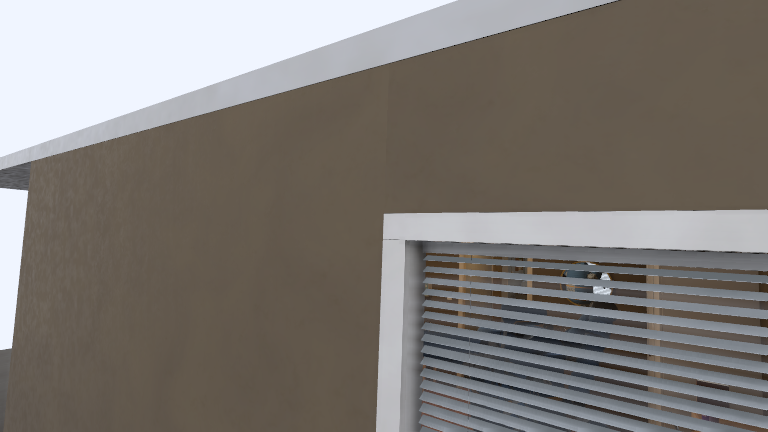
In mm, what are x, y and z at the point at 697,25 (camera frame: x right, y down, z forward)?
(484, -294, 543)

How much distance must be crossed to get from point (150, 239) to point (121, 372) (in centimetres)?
56.3

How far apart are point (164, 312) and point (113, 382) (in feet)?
1.61

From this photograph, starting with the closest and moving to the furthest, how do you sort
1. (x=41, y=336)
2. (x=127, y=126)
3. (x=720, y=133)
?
(x=720, y=133) → (x=127, y=126) → (x=41, y=336)

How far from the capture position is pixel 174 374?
1.23m

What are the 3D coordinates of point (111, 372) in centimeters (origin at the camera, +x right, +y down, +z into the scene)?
(-114.0, 65.5, 147.2)

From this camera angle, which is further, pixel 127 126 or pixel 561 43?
pixel 127 126

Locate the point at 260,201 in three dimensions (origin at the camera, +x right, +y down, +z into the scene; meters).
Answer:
(-0.370, -0.043, 1.053)

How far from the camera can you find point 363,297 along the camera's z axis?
0.83 metres

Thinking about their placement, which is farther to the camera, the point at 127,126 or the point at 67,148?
the point at 67,148

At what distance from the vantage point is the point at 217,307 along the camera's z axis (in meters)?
1.12

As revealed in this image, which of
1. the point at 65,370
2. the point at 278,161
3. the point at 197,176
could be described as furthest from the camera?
the point at 65,370

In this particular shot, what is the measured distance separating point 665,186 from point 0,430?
558.4 cm

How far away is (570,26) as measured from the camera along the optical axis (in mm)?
638

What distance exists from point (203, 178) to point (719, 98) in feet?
4.35

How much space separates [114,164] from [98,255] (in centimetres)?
42.7

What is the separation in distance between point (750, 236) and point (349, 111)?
2.568 feet

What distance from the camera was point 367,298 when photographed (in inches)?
32.50

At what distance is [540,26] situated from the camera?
0.67 metres

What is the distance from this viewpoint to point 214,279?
1.14 metres

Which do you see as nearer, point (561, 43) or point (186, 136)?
point (561, 43)

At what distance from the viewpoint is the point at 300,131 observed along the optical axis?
38.81 inches

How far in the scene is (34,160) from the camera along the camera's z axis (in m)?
2.24
